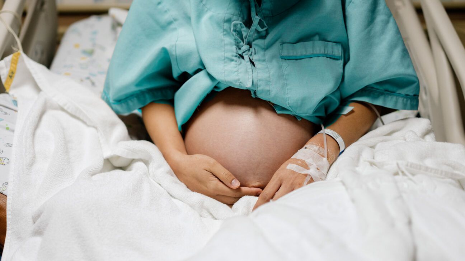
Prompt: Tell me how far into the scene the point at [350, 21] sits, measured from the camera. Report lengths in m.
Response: 1.012 m

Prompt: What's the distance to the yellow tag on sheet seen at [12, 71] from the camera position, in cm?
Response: 109.4 cm

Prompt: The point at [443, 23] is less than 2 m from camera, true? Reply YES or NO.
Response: YES

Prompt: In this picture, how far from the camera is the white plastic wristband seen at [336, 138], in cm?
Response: 100.3 cm

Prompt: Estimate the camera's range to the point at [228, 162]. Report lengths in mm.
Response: 998 mm

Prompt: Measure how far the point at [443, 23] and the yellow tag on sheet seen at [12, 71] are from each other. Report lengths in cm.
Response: 85.7 cm

